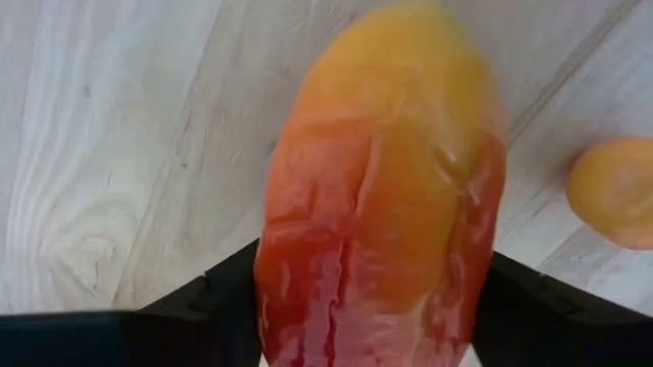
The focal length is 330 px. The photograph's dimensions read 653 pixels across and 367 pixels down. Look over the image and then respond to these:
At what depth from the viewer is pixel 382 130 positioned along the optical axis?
6.7cm

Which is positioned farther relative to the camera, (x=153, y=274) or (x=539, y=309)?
(x=153, y=274)

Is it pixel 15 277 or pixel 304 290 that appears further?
pixel 15 277

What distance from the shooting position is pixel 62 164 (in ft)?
0.389

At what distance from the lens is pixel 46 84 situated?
0.105 metres

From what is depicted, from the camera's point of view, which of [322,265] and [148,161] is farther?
[148,161]

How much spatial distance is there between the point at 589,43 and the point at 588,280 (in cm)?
8.9

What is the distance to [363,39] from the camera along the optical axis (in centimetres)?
7.2

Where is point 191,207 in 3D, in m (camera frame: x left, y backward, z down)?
(0.052, -0.123, 0.008)

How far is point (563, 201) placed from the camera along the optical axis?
0.110 meters

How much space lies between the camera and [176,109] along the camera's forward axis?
0.347 ft

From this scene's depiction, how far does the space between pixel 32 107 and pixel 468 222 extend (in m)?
0.139

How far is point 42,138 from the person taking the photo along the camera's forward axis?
114 mm

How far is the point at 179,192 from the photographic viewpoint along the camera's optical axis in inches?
4.75

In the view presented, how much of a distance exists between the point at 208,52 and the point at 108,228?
0.085m

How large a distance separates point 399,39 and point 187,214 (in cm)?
9.8

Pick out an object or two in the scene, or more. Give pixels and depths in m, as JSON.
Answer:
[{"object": "elongated red-orange fruit", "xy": [383, 194], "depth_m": 0.068}]

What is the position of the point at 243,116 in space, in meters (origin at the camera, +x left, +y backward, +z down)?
(0.027, -0.105, -0.022)
